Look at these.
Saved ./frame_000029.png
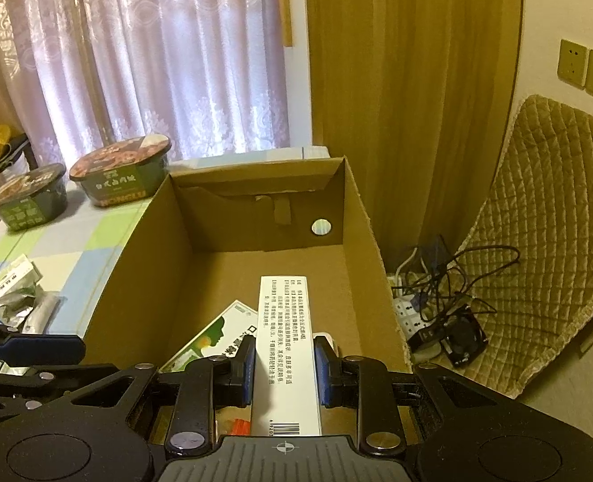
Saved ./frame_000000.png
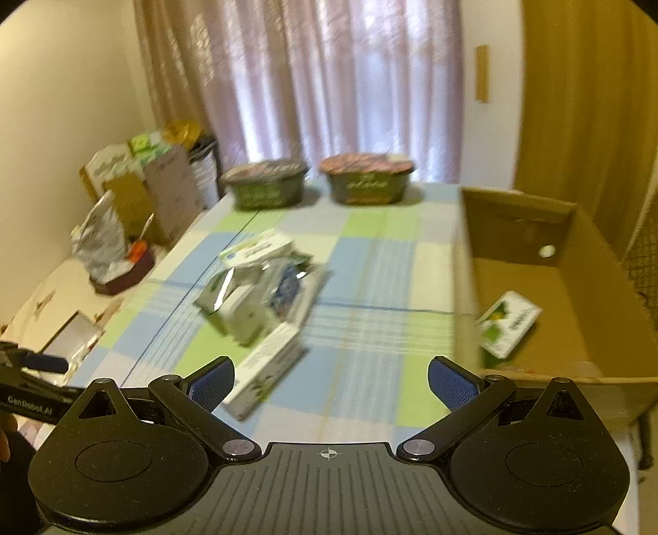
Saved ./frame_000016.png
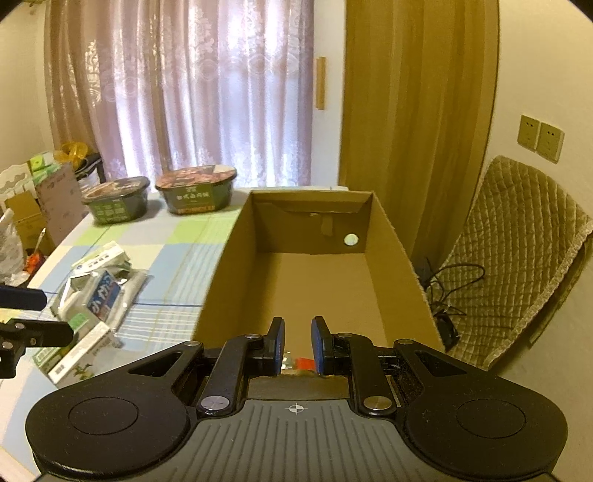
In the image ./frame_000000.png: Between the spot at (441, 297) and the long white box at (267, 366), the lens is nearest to the long white box at (267, 366).
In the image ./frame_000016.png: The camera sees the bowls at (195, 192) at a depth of twenty-five inches.
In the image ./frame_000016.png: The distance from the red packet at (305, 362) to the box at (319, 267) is nine inches.
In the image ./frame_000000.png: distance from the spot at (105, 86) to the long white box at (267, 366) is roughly eighty-two inches
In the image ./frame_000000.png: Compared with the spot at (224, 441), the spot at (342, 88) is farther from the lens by fifty-one inches.
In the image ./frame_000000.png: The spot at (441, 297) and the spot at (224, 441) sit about seventeen inches from each other.
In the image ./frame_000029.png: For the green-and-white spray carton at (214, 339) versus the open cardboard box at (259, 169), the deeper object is the open cardboard box.
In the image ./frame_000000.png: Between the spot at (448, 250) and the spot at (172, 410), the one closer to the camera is the spot at (172, 410).
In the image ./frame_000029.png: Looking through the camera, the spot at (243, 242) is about eighteen inches away.
